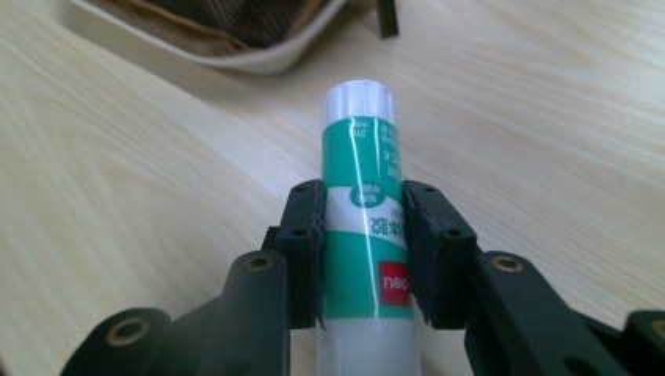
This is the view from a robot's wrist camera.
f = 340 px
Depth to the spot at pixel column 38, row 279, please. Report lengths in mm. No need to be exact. 134 millimeters.
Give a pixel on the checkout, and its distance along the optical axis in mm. Not in view.
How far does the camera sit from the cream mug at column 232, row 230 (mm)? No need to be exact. No cream mug visible.
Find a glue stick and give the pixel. column 361, row 212
